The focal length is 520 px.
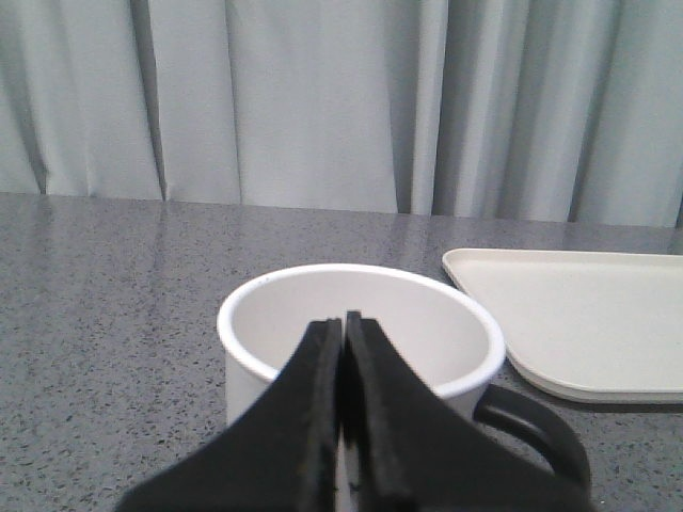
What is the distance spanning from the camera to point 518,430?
150 mm

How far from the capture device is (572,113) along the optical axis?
620mm

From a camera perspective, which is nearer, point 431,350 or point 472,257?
point 431,350

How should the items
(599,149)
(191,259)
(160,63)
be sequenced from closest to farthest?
1. (191,259)
2. (160,63)
3. (599,149)

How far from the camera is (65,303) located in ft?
1.187

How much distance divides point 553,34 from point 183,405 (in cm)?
57.1

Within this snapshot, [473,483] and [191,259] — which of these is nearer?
[473,483]

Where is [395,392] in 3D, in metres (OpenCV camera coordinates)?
(0.008, 0.025, 0.084)

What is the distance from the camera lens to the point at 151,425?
0.250m

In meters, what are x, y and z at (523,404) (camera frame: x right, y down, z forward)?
(0.053, 0.050, 0.154)

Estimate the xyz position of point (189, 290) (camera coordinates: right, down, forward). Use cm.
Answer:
(-11.5, 4.4, 39.3)

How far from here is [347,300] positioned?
22.6 centimetres

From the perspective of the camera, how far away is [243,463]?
0.062 metres

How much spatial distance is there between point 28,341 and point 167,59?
35.6 cm

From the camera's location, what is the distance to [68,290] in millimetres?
382

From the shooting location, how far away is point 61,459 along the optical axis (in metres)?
0.225

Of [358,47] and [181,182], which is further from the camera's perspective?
[181,182]

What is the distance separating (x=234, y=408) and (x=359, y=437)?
0.284ft

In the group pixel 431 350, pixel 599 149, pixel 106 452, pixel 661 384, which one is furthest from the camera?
pixel 599 149

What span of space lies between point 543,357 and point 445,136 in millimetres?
377

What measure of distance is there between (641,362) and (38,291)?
1.342ft

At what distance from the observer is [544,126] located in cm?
63.8

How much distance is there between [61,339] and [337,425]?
277 mm
